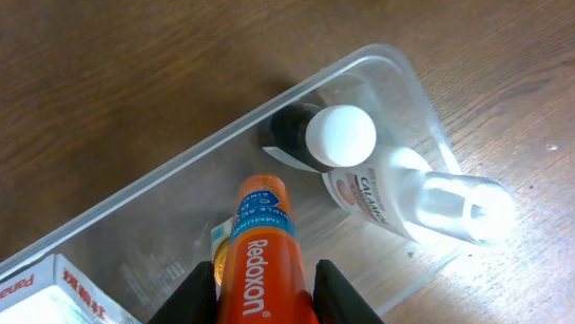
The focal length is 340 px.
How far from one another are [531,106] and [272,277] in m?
0.350

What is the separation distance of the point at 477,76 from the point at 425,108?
6.0 centimetres

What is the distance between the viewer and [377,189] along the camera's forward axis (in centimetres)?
19.8

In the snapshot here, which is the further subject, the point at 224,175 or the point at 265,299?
the point at 224,175

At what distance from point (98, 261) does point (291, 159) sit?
0.166 m

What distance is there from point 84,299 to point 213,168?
121 millimetres

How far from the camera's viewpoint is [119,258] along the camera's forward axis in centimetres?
25.4

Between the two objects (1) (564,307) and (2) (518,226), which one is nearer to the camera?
(2) (518,226)

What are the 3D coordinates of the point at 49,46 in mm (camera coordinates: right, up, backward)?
(-169, 81, -230)

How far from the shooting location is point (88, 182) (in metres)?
0.244

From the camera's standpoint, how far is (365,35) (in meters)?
0.288

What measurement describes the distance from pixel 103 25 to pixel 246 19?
4.11 inches

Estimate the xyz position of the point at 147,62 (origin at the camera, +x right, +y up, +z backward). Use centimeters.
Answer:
(-10.4, 7.4, -24.7)

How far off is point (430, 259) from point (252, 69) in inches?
9.18

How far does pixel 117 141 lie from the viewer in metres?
0.247

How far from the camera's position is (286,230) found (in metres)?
0.116

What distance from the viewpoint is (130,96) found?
246mm

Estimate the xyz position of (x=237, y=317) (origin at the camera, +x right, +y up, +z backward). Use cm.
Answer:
(-1.1, -3.5, -7.6)

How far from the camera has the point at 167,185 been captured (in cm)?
25.8

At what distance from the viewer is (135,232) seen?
25.5 centimetres

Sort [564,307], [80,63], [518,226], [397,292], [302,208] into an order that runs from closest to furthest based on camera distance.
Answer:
[80,63] → [302,208] → [397,292] → [518,226] → [564,307]

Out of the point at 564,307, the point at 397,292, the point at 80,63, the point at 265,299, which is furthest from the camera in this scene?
the point at 564,307
